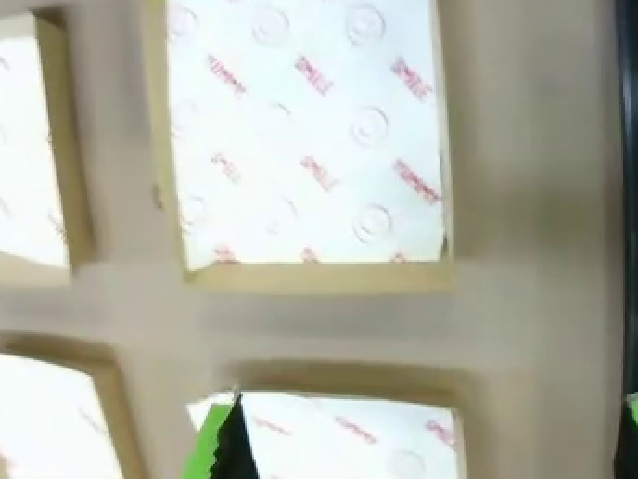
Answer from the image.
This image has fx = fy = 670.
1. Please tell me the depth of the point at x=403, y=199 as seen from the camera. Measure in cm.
29.0 cm
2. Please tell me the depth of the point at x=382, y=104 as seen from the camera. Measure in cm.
28.2 cm
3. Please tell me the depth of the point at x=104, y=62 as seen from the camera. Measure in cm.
33.0 cm
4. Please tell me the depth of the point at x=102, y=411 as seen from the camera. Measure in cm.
37.7 cm
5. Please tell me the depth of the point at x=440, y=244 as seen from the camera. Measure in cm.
28.9 cm
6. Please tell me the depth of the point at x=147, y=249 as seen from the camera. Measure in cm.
35.0 cm
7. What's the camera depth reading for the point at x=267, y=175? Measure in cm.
31.1 cm
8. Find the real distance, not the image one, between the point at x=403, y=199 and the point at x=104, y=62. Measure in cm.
17.1 cm
